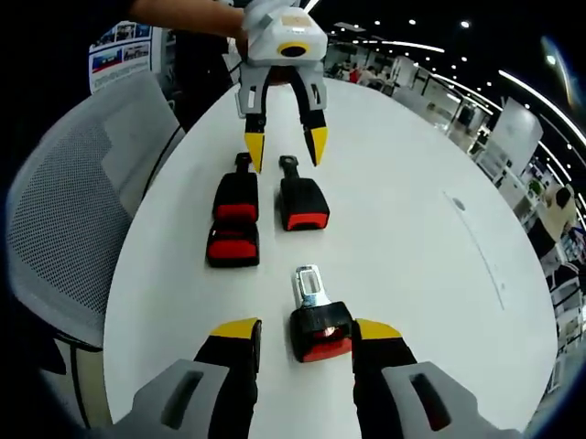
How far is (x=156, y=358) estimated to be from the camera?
111mm

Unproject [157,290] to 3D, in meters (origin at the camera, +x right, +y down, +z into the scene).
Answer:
(-0.144, 0.065, 0.153)

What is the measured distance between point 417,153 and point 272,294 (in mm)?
555

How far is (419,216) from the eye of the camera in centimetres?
28.3

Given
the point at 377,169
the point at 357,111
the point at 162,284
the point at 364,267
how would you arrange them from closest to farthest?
the point at 162,284 < the point at 364,267 < the point at 377,169 < the point at 357,111

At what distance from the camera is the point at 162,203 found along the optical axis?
22.2 cm

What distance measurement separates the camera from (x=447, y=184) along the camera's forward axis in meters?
0.39

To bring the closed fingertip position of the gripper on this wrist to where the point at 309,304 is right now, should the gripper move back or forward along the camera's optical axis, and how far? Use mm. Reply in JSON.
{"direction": "forward", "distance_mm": 32}

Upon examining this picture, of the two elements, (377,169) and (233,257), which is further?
(377,169)

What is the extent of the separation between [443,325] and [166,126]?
582mm

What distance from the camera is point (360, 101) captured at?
785 millimetres

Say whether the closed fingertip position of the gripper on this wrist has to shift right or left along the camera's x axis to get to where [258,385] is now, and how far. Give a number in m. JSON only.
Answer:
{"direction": "left", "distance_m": 0.038}

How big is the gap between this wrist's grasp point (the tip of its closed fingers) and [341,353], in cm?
5.2

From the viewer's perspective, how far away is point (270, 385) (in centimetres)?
12.1

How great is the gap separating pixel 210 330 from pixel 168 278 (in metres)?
0.07

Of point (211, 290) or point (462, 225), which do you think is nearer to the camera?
point (211, 290)

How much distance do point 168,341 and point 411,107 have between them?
1812mm

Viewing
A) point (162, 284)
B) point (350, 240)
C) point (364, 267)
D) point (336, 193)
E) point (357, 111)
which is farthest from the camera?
point (357, 111)

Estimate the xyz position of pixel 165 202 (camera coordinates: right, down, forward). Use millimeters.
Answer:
(-186, -33, 224)

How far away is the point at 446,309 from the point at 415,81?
636.4 cm

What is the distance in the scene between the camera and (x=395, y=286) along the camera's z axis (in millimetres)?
197

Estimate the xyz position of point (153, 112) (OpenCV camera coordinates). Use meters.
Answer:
(-0.297, -0.234, 0.260)

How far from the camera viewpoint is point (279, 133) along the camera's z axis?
383mm

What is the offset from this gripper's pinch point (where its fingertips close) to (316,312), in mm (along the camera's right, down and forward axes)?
(10, 7, 20)

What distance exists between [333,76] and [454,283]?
5.94 metres

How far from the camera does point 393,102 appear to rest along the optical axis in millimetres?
1030

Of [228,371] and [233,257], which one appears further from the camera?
[233,257]
